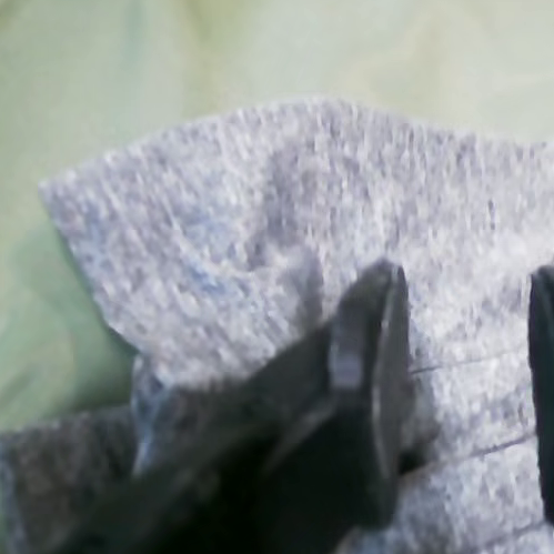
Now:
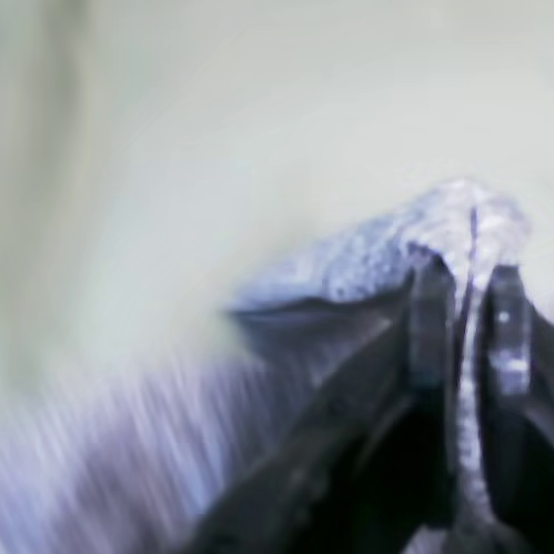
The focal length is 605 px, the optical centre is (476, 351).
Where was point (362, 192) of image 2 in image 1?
[541, 1]
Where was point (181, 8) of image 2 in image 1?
out of view
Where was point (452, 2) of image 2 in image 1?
out of view
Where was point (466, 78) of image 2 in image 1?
out of view
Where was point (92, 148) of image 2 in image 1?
out of view
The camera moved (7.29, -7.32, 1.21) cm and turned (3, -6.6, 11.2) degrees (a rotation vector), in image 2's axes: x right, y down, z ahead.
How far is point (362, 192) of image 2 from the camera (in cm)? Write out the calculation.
In image 1: (541, 1)
Lens distortion: small
Corrected for the turn = (541, 1) rotated by (-3, 6.6, -11.2) degrees = (544, 25)
Shift in x = 544 - 362 = 182 px
Pixels from centre = 544 - 476 = 68 px
Depth = (focal length × move right - pixels from centre × move ahead) / shift = (605 × 7.29 - 68 × 1.21) / 182 = (4410.45 - 82.28) / 182 = 4328.17 / 182 = 23.8 cm
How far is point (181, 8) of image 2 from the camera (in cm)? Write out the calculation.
In image 1: out of view, so can't triangulate
Depth ≈ 25.5 cm
